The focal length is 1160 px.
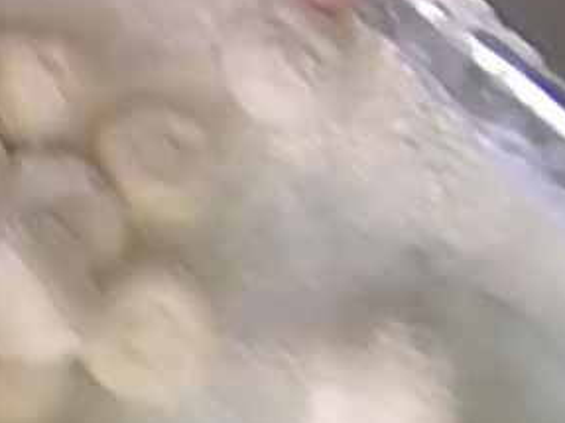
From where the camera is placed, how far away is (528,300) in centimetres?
44.7

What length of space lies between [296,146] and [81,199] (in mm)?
95

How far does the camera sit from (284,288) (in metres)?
0.43

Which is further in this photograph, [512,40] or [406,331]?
[512,40]

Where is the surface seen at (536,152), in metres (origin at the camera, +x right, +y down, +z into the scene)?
(0.091, -0.022, 0.440)

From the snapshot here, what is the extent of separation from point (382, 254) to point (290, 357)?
0.07 m

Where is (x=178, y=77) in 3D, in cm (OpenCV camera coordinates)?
(-4.1, -5.3, 45.4)

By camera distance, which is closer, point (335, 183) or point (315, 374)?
point (315, 374)

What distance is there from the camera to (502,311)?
447mm

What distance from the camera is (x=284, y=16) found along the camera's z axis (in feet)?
1.44

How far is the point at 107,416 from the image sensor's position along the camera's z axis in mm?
393

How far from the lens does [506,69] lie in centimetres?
44.1

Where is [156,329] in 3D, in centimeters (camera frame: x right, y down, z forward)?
(-4.2, 3.9, 38.5)

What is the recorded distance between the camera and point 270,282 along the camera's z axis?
0.43 metres

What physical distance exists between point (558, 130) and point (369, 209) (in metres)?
0.07

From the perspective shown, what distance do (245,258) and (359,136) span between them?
0.07 meters

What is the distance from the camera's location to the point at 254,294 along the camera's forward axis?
43.0 cm

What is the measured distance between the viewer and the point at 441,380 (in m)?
0.38

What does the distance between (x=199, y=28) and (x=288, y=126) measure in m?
0.06

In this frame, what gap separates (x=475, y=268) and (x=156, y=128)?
131 mm

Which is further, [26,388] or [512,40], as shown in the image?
[512,40]
